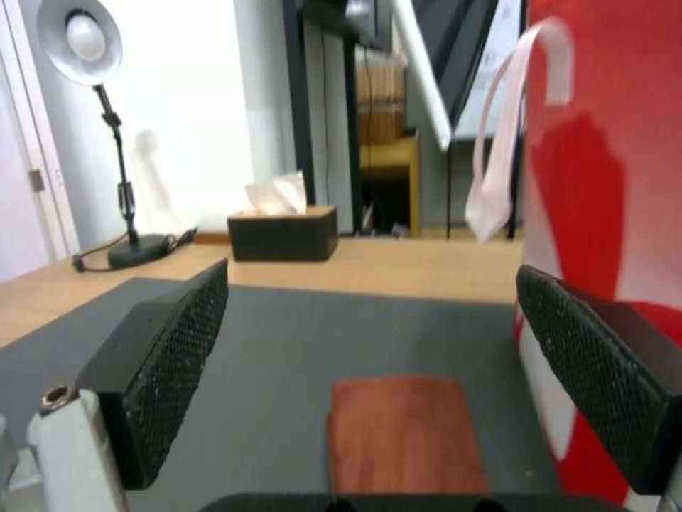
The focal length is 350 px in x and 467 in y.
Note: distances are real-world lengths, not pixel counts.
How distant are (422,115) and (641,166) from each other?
263.3 centimetres

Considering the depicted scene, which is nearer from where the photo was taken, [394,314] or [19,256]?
[394,314]

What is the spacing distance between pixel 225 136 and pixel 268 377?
0.622m

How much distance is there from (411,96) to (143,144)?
2.058 meters

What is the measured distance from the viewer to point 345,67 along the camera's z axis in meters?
1.252

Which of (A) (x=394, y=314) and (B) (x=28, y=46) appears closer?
(A) (x=394, y=314)

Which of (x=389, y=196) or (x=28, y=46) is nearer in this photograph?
(x=28, y=46)

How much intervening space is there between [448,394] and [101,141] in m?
1.160

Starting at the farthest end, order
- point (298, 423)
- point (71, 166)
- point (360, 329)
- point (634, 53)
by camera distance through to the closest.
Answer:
point (71, 166), point (360, 329), point (298, 423), point (634, 53)

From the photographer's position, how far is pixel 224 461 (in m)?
0.325

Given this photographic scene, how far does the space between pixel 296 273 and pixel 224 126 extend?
41.0 cm

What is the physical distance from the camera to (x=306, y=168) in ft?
3.231

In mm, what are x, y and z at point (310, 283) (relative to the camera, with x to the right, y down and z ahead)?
(-59, 36, 658)

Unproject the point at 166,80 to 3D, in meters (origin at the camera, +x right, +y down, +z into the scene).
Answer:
(-0.475, -0.361, 0.931)

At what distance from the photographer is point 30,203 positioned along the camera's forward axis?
93.5 centimetres

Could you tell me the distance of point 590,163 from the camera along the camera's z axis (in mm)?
194

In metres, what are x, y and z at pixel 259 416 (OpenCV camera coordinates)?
(-0.088, 0.127, 0.370)

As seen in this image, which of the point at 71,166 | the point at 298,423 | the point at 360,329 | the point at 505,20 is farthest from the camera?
the point at 505,20

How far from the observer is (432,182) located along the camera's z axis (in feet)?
9.012

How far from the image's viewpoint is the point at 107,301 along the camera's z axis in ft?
2.214

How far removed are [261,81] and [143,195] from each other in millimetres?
459

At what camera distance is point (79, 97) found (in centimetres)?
103.5

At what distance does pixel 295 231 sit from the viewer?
0.744 m
